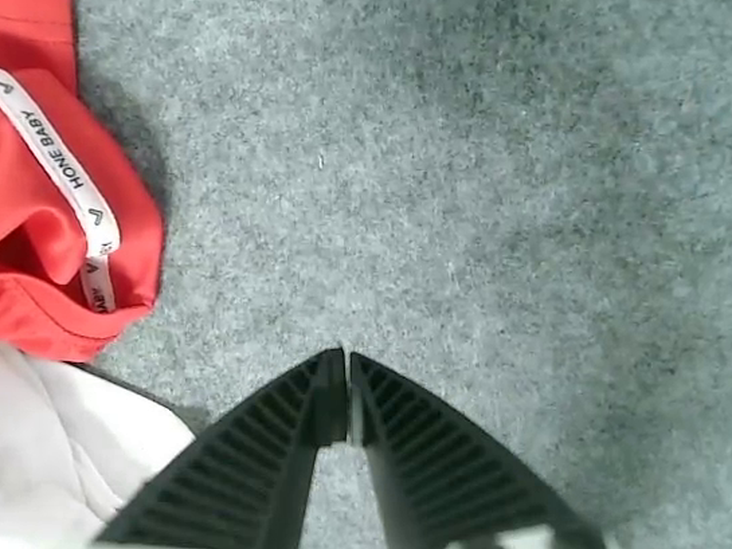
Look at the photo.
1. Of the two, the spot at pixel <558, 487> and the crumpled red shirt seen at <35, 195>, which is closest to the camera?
crumpled red shirt seen at <35, 195>
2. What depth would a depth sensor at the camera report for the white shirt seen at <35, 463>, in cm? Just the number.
22.3
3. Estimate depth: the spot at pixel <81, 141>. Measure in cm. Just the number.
18.3
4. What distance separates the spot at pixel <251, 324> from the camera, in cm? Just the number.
23.1
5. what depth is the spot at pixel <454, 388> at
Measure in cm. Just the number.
23.6
